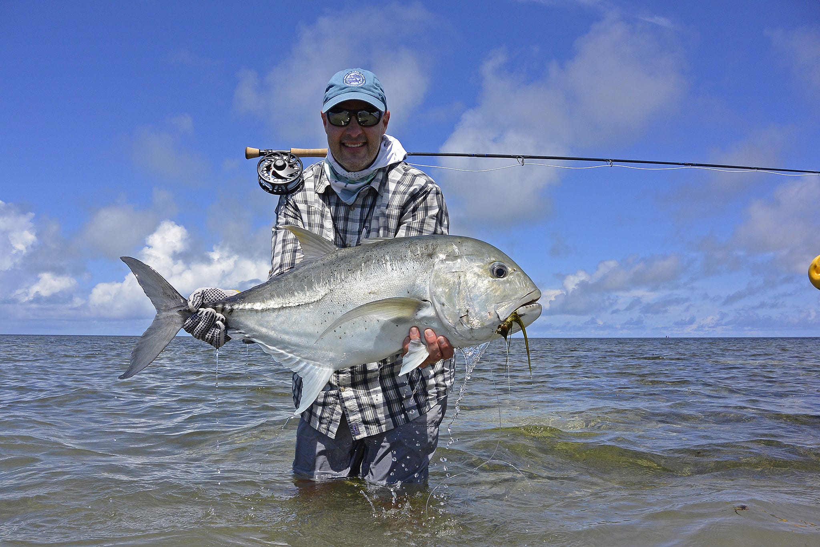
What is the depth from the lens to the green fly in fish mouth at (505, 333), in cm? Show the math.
Edge pixels: (497, 329), (531, 372)
Real span across the line of sight ≈ 26.8 cm
Span in pixels = √((531 - 497)² + (372 - 329)²) = 55 px
Focal length ≈ 520 px
Distance from the camera = focal length · real span / span in pixels = 520 · 26.8 / 55 = 253.4 cm
